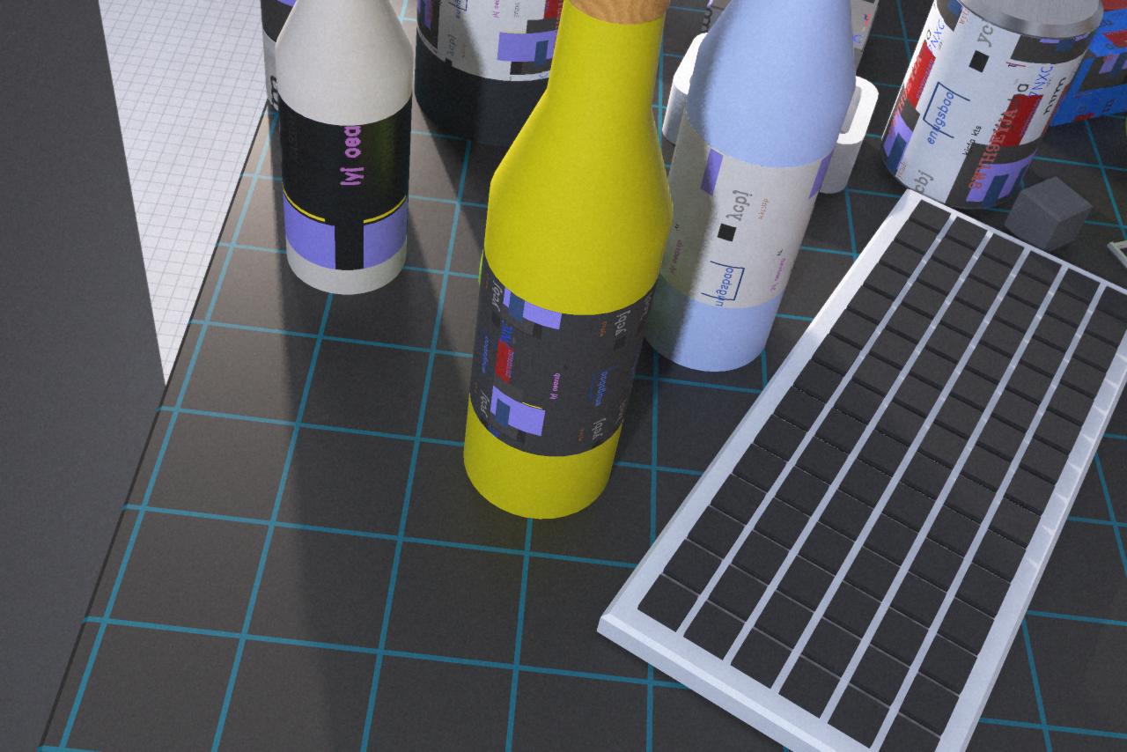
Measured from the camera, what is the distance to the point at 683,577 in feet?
1.541

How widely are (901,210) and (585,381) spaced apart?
0.847ft

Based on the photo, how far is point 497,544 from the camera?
49.0 cm

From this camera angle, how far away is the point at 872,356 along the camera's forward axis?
559mm

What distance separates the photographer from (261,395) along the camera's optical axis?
523mm

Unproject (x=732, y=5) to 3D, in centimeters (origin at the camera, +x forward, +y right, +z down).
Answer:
(45.9, 6.1, -13.2)

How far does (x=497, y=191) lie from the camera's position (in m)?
0.406

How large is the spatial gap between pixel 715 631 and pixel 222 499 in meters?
0.191

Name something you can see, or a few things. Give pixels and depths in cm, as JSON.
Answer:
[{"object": "can", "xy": [983, 95], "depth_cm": 60.1}, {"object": "block", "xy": [1048, 215], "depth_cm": 62.4}]

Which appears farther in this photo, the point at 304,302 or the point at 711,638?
the point at 304,302

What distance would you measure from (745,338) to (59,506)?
81.8cm

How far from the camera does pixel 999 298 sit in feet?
1.949

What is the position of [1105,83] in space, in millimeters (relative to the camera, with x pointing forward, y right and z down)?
(702, 296, -160)

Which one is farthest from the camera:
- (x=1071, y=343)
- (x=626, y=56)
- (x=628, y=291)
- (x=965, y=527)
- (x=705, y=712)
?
(x=1071, y=343)

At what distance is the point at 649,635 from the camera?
0.456m

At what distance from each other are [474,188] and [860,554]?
10.23 inches

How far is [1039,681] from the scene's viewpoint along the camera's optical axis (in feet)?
1.570

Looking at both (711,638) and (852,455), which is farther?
(852,455)
